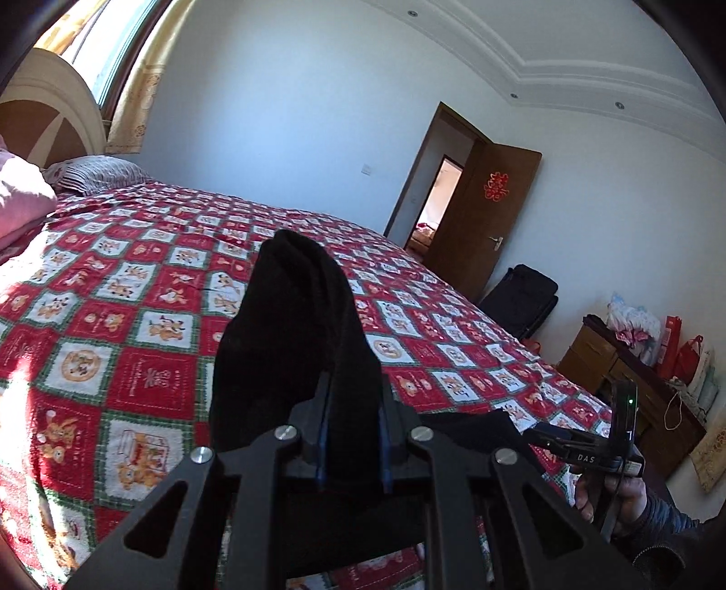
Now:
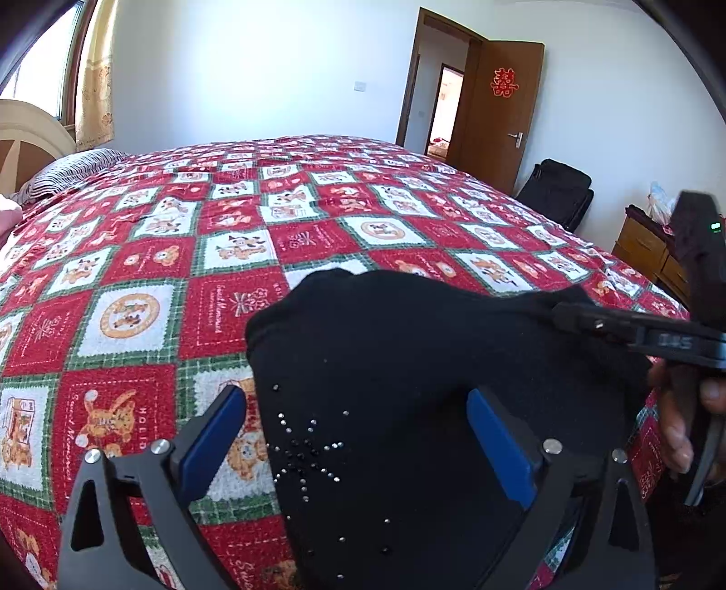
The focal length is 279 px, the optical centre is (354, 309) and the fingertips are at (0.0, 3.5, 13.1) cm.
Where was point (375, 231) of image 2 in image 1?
[383, 349]
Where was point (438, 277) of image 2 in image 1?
[420, 391]
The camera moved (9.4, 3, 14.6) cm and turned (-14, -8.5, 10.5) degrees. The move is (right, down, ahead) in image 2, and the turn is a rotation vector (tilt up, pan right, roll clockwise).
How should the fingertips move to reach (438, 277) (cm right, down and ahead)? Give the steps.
In image 1: (420, 391)
Lens distortion: too large to triangulate
Estimated depth: about 25.4 cm
Right of the camera: about 7.9 cm
Down from the camera: about -3.0 cm
From the fingertips = (right, down, depth) - fingertips = (7.9, -3.0, 25.4) - (0.0, 3.5, 13.1) = (7.9, -6.5, 12.3) cm
Is that point where the fingertips would close? no
